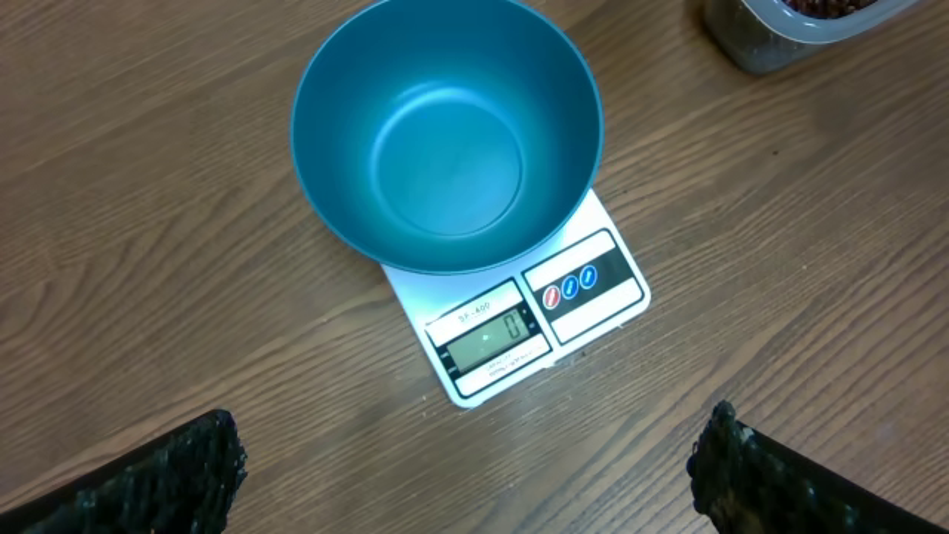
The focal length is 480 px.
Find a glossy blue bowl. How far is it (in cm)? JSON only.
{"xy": [447, 123], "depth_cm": 32.9}
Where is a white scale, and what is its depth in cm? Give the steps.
Position in the image: (501, 319)
Endpoints: (421, 341), (620, 238)
Size in the image = √((620 − 421)² + (341 − 238)²) = 224 px
Physical size ≈ 15.1 cm
Distance from the camera = focal length × physical size ÷ size in the image = 480 × 15.1 ÷ 224 = 32.4 cm
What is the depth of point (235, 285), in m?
0.341
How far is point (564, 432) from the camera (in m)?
0.321
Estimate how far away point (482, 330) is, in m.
0.316
